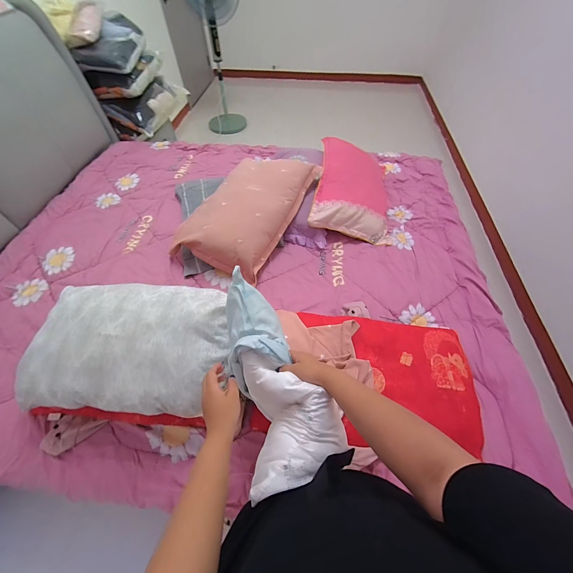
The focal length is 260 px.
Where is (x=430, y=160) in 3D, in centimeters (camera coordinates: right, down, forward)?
(82.3, -71.7, 149.5)

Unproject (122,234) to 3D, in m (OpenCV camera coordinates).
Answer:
(-0.767, -0.244, 1.222)

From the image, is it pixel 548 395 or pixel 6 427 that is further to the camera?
pixel 548 395

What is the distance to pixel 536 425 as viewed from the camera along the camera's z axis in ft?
2.331

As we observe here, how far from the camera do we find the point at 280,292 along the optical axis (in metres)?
1.032

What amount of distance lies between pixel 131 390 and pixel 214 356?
19.9 centimetres

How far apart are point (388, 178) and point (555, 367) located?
3.992ft

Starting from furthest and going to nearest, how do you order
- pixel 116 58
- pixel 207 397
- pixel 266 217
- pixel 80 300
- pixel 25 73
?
pixel 116 58, pixel 25 73, pixel 266 217, pixel 80 300, pixel 207 397

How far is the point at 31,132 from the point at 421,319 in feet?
6.258

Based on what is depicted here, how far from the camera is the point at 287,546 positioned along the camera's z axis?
276mm

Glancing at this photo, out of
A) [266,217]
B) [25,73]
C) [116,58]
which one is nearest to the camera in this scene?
[266,217]

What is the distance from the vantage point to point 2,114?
112.6 cm

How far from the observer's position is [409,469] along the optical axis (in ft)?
1.082

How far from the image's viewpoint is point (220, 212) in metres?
1.017

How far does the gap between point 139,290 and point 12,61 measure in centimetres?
138.0

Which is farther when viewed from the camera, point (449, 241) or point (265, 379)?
point (449, 241)

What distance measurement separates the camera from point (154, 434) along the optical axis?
0.754 m

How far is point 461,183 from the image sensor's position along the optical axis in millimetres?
2089

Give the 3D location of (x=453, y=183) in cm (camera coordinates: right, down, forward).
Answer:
(136.6, -83.9, 214.1)

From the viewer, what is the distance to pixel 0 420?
30.94 inches

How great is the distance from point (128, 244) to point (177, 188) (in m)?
0.378

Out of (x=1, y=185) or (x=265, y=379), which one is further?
(x=1, y=185)

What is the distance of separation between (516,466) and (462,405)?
0.548 feet
